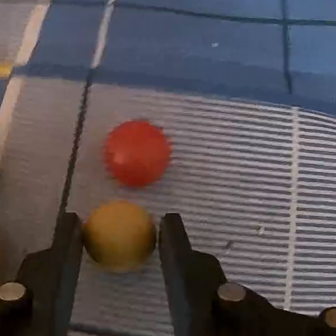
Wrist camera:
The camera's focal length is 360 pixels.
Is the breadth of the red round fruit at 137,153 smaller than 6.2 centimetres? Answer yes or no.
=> Yes.
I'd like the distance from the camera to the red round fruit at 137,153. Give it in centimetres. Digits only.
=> 13.1
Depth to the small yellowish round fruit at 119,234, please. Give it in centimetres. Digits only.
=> 11.2
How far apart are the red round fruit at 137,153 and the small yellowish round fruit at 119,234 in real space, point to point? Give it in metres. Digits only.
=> 0.032
